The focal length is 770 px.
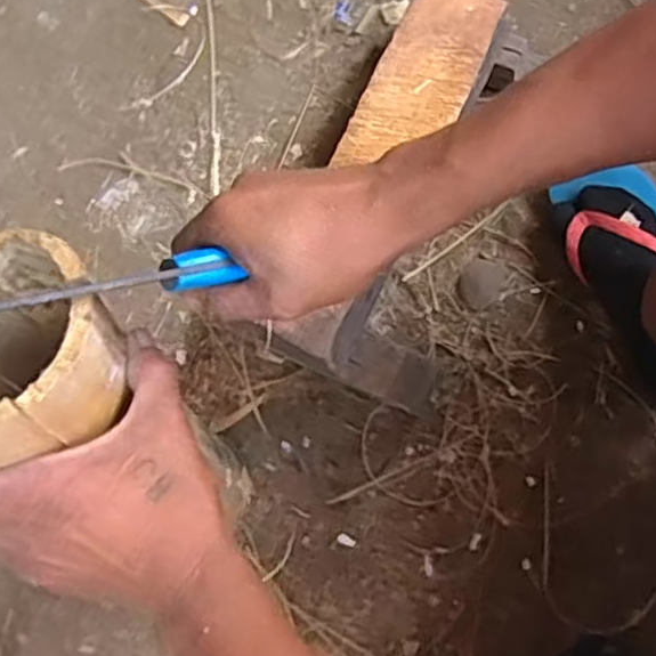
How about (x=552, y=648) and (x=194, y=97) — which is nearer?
(x=552, y=648)

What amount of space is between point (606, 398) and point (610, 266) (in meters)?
0.13

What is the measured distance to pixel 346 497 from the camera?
777 mm

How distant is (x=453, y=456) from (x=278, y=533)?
17.3 centimetres

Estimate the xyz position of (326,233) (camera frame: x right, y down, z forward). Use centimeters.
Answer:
(0.1, -4.6, 36.6)

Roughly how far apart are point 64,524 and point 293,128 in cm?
63.2

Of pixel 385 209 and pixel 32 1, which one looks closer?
pixel 385 209

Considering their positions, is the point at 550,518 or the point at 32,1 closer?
the point at 550,518

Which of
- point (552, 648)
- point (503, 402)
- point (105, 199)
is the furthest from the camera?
point (105, 199)

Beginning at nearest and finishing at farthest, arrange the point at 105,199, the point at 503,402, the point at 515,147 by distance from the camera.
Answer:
the point at 515,147 < the point at 503,402 < the point at 105,199

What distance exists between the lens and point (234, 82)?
0.97 meters

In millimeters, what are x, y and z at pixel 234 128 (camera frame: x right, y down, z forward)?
(-113, -248, 943)

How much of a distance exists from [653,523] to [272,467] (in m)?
0.36

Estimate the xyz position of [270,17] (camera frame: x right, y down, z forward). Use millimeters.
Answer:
(-79, -419, 997)

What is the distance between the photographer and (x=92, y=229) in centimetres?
92.8

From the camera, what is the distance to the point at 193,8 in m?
1.04

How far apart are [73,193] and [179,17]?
0.29m

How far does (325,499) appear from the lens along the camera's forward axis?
78.2 cm

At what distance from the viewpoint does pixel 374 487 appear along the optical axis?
77.5 cm

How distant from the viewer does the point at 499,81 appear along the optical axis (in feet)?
2.77

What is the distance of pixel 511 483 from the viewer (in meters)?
0.74

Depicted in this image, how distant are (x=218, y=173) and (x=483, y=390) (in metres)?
0.41

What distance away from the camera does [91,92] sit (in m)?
1.02
